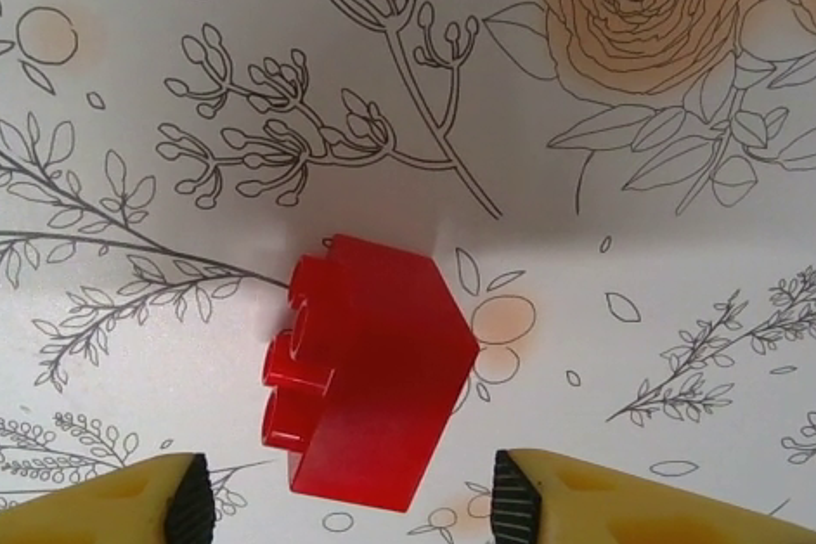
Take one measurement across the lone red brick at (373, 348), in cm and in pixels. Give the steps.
True size ≈ 4.3 cm
Opposite edges: (324, 498), (406, 252)
Apparent size = sqrt((406 - 324)^2 + (498 - 252)^2) = 259 px
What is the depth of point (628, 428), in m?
0.14
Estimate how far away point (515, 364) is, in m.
0.14
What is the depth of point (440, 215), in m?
0.12
